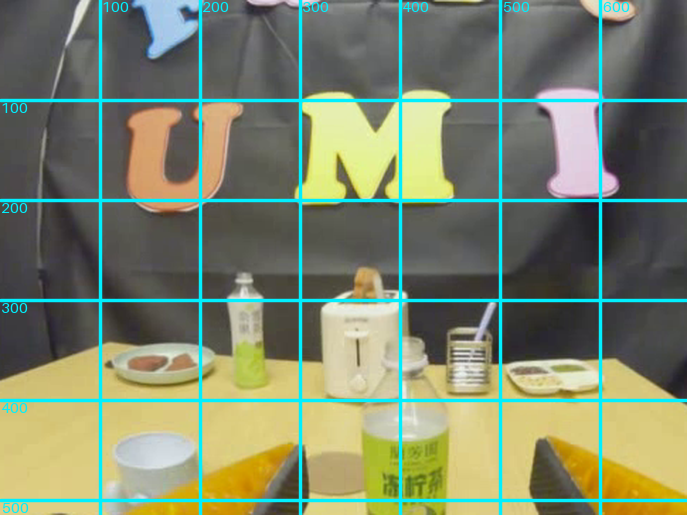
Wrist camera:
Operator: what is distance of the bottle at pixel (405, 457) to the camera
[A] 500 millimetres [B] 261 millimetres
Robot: [B]
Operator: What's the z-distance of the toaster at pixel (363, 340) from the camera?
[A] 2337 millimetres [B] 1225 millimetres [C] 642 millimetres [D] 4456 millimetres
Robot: [C]
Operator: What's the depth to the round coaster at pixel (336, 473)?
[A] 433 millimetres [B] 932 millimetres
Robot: [A]
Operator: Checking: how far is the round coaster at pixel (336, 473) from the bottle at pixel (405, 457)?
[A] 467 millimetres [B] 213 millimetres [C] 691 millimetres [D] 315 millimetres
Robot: [B]
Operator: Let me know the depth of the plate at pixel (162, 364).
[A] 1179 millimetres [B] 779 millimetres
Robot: [B]
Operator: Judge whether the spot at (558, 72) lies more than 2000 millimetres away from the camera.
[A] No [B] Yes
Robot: [A]
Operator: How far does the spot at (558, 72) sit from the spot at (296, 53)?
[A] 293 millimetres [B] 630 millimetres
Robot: [B]
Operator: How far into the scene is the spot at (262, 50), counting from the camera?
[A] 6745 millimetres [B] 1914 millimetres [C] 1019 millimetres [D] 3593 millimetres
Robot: [C]
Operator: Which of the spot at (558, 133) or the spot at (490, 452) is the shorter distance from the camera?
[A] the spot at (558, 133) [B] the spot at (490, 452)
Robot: [B]
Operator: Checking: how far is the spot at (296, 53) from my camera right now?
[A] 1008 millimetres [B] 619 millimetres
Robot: [A]
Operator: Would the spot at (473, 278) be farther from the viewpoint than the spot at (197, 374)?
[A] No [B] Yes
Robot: [B]
